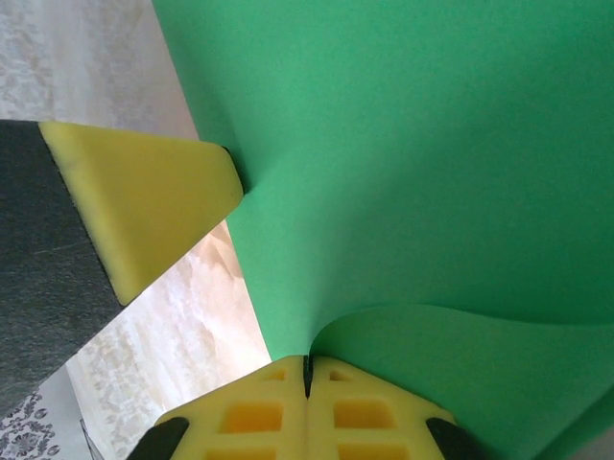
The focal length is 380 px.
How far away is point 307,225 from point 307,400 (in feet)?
0.115

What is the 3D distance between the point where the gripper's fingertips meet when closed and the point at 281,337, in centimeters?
1.4

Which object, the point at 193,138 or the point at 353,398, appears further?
the point at 193,138

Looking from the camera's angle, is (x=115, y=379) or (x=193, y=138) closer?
(x=193, y=138)

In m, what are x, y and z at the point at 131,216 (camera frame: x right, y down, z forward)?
(-0.033, -0.003, 0.070)

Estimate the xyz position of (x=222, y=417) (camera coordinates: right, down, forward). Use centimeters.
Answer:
(-1.5, 3.2, 6.6)

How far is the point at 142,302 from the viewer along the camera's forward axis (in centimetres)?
18.7

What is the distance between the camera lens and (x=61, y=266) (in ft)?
0.214

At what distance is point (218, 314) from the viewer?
12.9 cm

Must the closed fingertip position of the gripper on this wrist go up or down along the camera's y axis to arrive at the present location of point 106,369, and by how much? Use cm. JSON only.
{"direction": "down", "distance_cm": 7.6}

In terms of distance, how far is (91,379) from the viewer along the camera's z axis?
377mm

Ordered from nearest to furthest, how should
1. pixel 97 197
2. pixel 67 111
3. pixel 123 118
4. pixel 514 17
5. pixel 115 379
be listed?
pixel 514 17 < pixel 97 197 < pixel 123 118 < pixel 67 111 < pixel 115 379

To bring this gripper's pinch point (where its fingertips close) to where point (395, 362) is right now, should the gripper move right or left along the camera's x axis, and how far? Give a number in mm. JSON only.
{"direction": "right", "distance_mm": 16}

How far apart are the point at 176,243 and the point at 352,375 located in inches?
1.80

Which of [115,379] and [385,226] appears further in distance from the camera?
[115,379]

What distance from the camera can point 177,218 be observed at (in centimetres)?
7.7

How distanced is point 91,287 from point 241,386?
0.112 ft

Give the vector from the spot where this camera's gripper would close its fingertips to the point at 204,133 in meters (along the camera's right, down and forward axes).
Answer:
(-0.029, -0.063, 0.012)

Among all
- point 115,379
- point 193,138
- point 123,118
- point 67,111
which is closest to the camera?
point 193,138

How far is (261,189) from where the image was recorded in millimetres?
91

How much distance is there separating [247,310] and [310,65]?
0.236 ft

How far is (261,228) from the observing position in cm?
9.5

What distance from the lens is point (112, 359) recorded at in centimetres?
27.7

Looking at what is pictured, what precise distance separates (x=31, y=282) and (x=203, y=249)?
0.062 metres

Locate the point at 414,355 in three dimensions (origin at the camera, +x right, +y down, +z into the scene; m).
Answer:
(0.020, 0.022, 0.069)

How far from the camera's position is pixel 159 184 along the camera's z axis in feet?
0.248

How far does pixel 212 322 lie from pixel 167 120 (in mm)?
70
